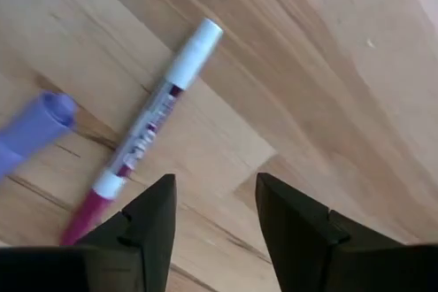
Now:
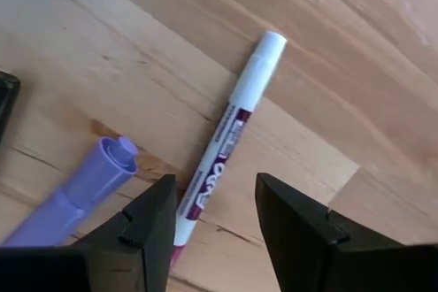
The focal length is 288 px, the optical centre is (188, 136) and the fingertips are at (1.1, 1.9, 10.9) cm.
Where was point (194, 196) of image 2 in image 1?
[122, 155]
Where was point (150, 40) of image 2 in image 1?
[99, 7]
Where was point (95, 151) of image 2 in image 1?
[36, 104]
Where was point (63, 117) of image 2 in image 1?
[8, 66]
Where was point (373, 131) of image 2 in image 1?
[291, 123]
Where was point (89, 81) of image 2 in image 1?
[38, 37]
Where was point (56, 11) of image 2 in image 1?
out of view
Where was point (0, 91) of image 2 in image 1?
out of view
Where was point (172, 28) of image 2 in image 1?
out of view
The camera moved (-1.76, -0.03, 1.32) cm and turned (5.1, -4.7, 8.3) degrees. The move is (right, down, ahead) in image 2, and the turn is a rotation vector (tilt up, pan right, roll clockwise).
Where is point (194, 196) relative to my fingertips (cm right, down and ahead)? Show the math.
Match in image 1: (122, 155)
Lens distortion: small
With the camera's turn undone = (122, 155) rotated by (-5.1, 4.7, -8.3) degrees = (151, 188)
Disparity in x = 151 - 194 = -43 px
Pixels from centre = 151 - 188 = -37 px
Depth = (focal length × move right - pixels from centre × move ahead) / disparity = (288 × (-1.76) - (-37) × 1.32) / (-43) = (-506.88 - (-48.84)) / (-43) = -458.04 / (-43) = 10.7 cm
Right of the camera = (x - centre x) × depth / focal length = (194 - 188) × 10.7 / 288 = 0.2 cm
Down from the camera = (y - centre y) × depth / focal length = (196 - 136) × 10.7 / 288 = 2.2 cm
From the fingertips = (right, down, depth) - fingertips = (0.2, 2.2, 10.7) - (1.1, 1.9, 10.9) = (-0.9, 0.3, -0.2) cm
Is that point where the fingertips would close? yes
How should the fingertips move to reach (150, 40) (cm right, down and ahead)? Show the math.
Match in image 1: (99, 7)
Lens distortion: small
With the camera's turn undone = (99, 7) rotated by (-5.1, 4.7, -8.3) degrees = (112, 51)
Disparity in x = 112 - 150 = -38 px
Pixels from centre = 112 - 188 = -76 px
Depth = (focal length × move right - pixels from centre × move ahead) / disparity = (288 × (-1.76) - (-76) × 1.32) / (-38) = (-506.88 - (-100.32)) / (-38) = -406.56 / (-38) = 10.7 cm
Right of the camera = (x - centre x) × depth / focal length = (150 - 188) × 10.7 / 288 = -1.4 cm
Down from the camera = (y - centre y) × depth / focal length = (40 - 136) × 10.7 / 288 = -3.6 cm
From the fingertips = (right, down, depth) - fingertips = (-1.4, -3.6, 10.7) - (1.1, 1.9, 10.9) = (-2.5, -5.5, -0.2) cm
Is that point where the fingertips would close? no
